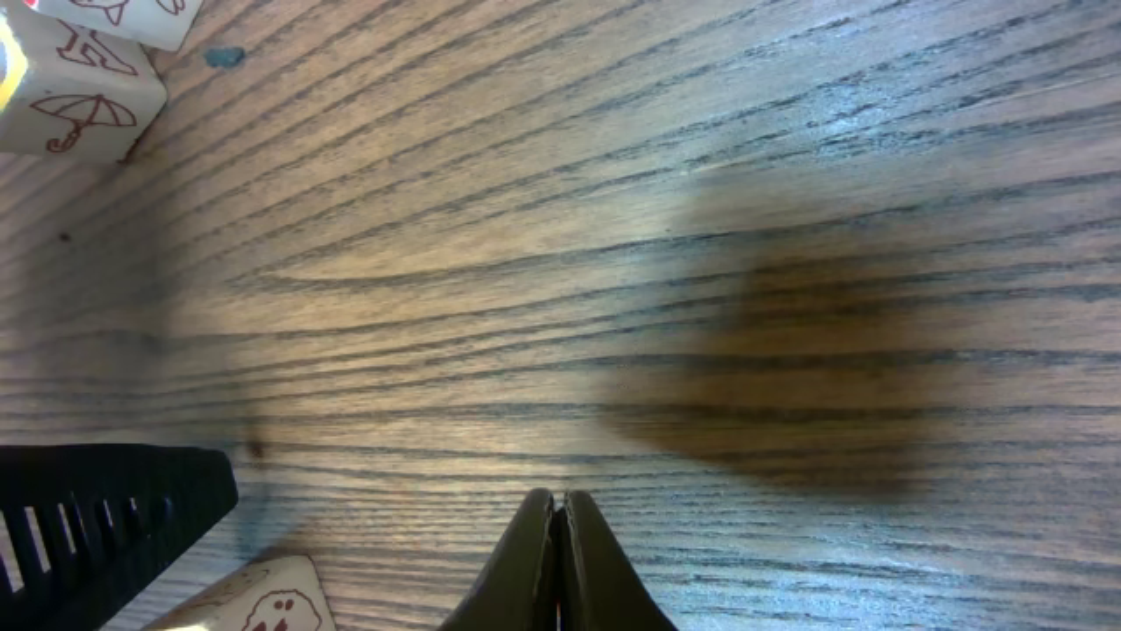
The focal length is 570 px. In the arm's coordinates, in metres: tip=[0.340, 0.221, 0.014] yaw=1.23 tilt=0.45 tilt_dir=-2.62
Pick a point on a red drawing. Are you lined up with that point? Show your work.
Red drawing: pixel (88, 111)
Going straight down, the gripper lands at: (595, 468)
Error right in the picture ≈ -0.127 m
Error up in the picture ≈ 0.077 m
Picture right, in the arm's axes = (cos(yaw), sin(yaw)) = (cos(1.23), sin(1.23)) = (0.334, 0.942)
Picture up, in the arm's axes = (-sin(yaw), cos(yaw)) = (-0.942, 0.334)
Move = error right × picture right + error up × picture up = -0.127 × (0.334, 0.942) + 0.077 × (-0.942, 0.334) = (-0.115, -0.094) m
Goal = tip + move = (0.340, 0.221) + (-0.115, -0.094) = (0.225, 0.127) m
Length of the move = √((-0.115)² + (-0.094)²) = 0.149 m
Lined up (within 0.02 m)? 0.149 ≥ 0.02, so no
